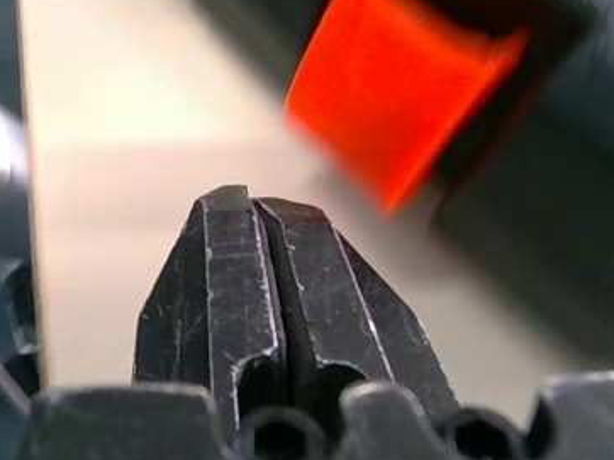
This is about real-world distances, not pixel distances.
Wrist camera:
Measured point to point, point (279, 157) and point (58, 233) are 5.3 cm apart.
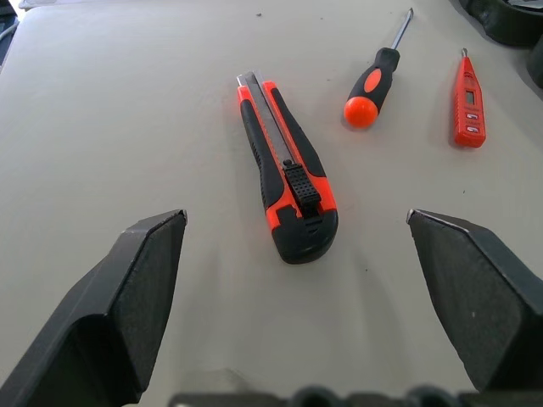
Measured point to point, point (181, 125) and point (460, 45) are 22.3 cm apart.
